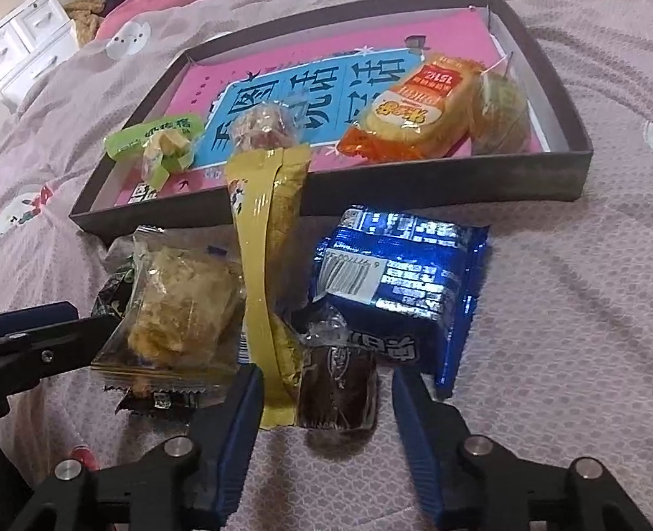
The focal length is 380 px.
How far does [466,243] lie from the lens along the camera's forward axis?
140 millimetres

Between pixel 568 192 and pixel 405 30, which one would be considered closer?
pixel 568 192

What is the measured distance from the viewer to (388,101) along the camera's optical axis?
0.599 ft

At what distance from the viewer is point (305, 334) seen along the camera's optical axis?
0.137 m

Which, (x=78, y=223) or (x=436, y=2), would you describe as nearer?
(x=78, y=223)

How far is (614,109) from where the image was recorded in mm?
172

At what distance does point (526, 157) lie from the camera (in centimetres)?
13.4

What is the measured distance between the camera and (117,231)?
215 millimetres

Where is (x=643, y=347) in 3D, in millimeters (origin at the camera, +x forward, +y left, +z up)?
(99, -113, -28)

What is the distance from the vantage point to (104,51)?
48.7cm

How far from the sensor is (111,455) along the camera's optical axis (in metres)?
0.149

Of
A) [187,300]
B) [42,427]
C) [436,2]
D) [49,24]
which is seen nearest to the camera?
[187,300]

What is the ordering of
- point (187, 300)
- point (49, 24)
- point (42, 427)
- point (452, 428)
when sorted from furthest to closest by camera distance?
point (49, 24)
point (42, 427)
point (187, 300)
point (452, 428)

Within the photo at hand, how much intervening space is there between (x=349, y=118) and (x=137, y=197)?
15.8cm

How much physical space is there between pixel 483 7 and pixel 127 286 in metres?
0.335

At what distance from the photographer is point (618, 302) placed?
0.367 ft

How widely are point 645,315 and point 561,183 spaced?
0.068m

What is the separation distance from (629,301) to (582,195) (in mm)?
58

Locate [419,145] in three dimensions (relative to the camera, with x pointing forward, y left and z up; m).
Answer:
(0.168, -0.043, 0.056)

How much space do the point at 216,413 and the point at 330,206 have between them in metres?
0.112

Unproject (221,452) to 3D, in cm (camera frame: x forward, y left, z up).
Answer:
(7.6, 2.3, -4.2)

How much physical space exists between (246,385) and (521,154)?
131 mm

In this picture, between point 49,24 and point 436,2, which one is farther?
point 49,24
